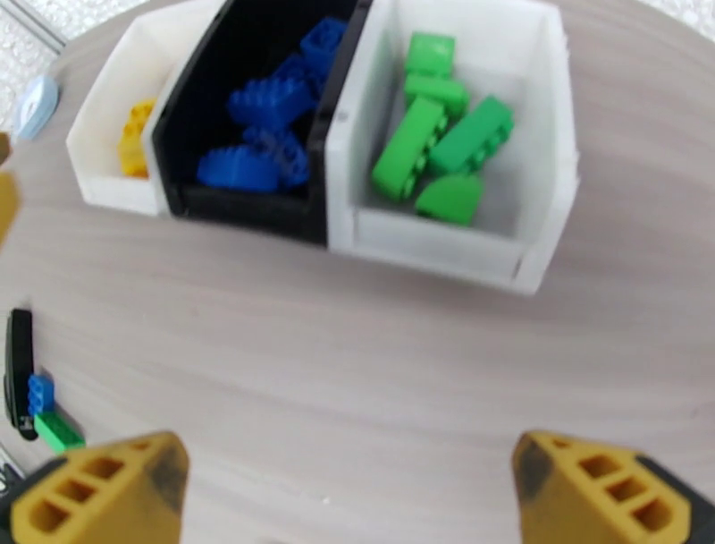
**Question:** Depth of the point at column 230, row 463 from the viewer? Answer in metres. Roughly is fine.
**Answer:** 0.23 m

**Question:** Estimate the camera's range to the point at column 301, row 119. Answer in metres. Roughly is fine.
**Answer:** 0.24 m

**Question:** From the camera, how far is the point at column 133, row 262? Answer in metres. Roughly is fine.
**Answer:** 0.28 m

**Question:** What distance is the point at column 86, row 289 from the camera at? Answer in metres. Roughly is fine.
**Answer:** 0.29 m

